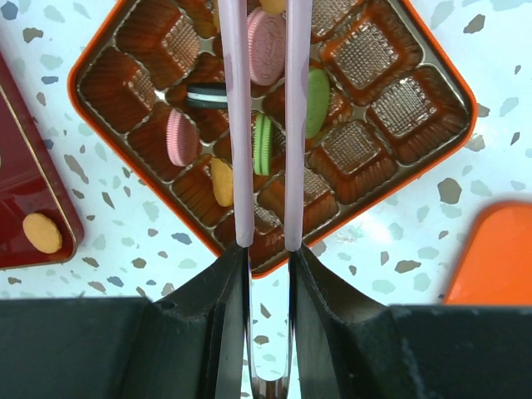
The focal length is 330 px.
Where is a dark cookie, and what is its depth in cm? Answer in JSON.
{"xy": [209, 97], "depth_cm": 20.0}
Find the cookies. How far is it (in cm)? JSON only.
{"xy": [266, 46], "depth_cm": 19.3}
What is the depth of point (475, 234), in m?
0.238
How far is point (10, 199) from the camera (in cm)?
32.4
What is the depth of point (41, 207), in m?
0.318
